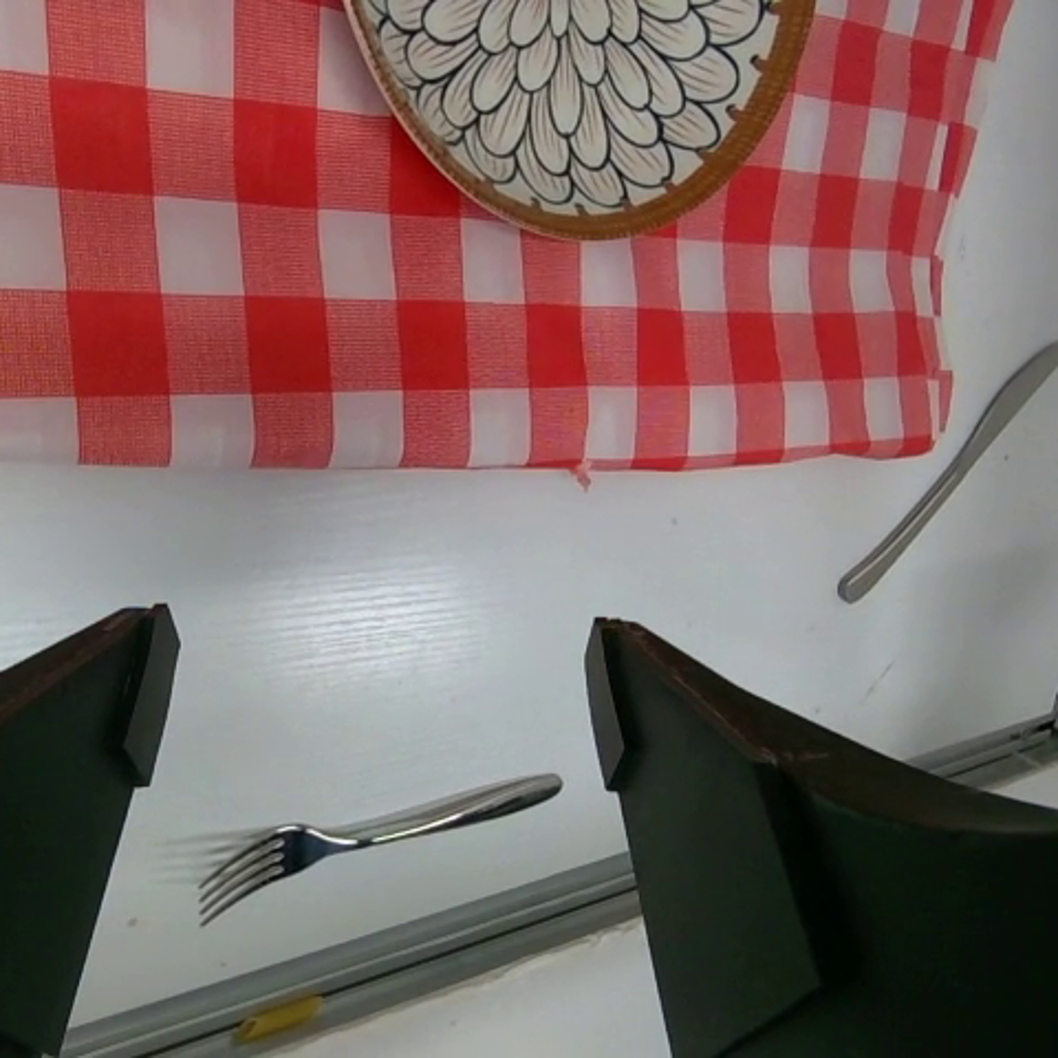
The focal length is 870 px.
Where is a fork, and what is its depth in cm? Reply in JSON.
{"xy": [281, 854], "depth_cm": 38.4}
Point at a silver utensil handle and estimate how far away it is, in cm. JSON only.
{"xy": [505, 799], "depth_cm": 43.4}
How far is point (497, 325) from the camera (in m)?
0.34
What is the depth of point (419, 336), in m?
0.32
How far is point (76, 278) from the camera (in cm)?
26.8
